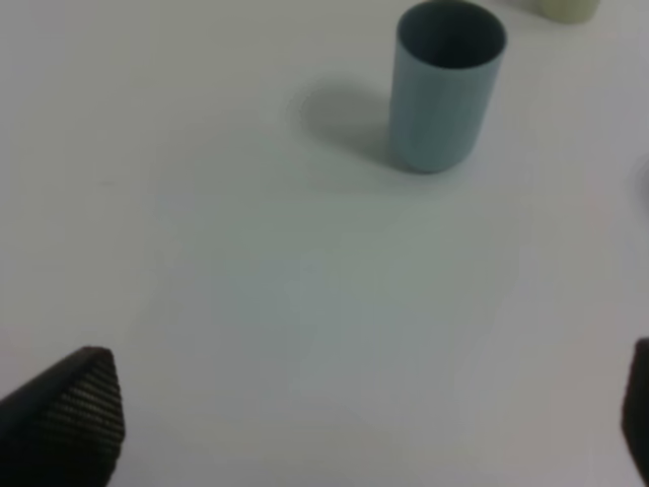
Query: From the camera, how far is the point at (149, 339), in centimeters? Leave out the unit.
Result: 34.3
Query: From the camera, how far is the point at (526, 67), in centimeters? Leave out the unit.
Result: 49.7
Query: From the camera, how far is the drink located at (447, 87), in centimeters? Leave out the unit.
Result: 36.4
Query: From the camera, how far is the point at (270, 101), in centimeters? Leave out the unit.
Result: 47.2
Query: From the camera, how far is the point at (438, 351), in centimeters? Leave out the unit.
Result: 33.8
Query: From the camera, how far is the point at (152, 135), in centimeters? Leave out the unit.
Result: 45.0
